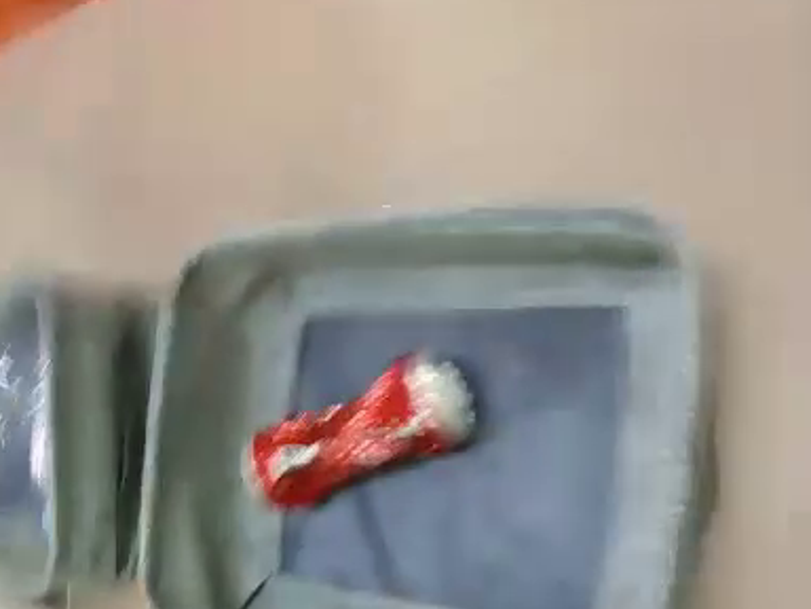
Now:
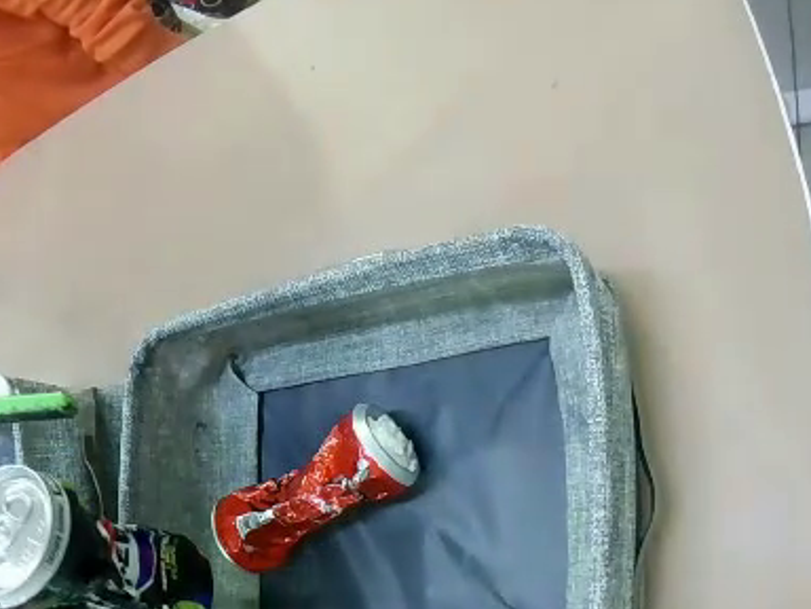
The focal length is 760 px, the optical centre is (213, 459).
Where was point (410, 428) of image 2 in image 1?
[470, 378]
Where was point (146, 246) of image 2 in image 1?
[184, 147]
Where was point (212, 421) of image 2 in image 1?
[250, 342]
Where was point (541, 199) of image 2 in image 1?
[626, 161]
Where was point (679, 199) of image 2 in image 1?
[768, 188]
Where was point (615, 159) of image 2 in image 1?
[708, 134]
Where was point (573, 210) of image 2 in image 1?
[659, 178]
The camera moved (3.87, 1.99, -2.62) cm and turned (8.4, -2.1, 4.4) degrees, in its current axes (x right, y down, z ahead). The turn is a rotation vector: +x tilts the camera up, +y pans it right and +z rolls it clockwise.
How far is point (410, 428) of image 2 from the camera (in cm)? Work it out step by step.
Same point in image 1: (470, 378)
Lens distortion: too large to triangulate
Depth ~ 41.7 cm
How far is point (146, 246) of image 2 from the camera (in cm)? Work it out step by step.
Same point in image 1: (184, 147)
Lens distortion: too large to triangulate
Depth ~ 61.8 cm
